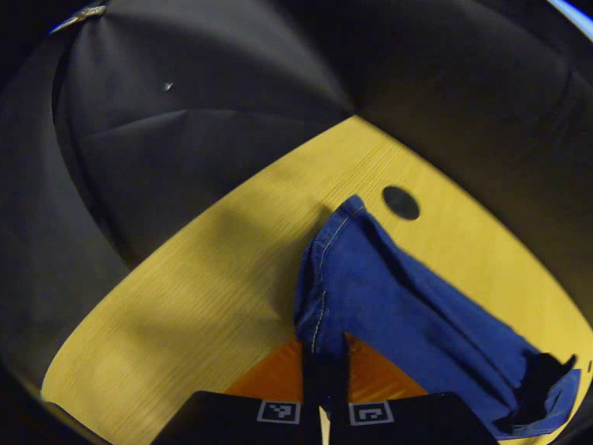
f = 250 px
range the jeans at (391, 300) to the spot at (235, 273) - 123 mm
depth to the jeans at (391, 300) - 178 mm
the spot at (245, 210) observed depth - 212 mm
